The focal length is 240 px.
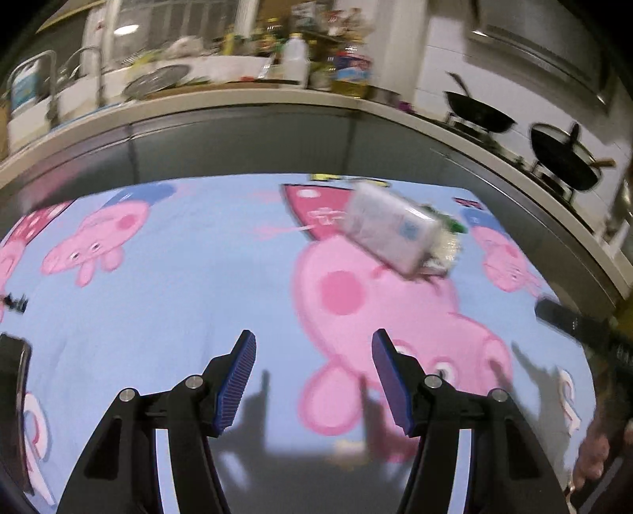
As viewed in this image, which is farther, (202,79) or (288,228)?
(202,79)

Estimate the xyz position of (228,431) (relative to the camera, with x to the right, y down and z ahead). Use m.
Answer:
(-0.054, 0.101, 0.123)

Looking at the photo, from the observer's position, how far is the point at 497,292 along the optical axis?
0.252 metres

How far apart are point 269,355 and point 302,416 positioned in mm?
49

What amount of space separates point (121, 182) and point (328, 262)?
0.543 m

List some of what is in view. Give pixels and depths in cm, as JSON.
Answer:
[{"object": "white plastic packet", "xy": [389, 229], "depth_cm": 22.6}]

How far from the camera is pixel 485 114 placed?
0.539 meters

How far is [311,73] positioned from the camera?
0.783 meters

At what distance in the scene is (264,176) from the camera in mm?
354

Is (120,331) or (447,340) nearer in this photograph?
(120,331)

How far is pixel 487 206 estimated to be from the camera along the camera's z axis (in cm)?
55.2

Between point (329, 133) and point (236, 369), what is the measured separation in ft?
2.819

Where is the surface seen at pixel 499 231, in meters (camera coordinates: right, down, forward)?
(0.368, -0.082, 0.374)

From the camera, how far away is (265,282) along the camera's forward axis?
0.209m

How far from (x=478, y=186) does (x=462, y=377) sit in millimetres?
621

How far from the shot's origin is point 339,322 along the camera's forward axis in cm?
19.3

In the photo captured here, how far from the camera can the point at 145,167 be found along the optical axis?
0.442 meters

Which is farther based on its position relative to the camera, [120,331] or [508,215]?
[508,215]
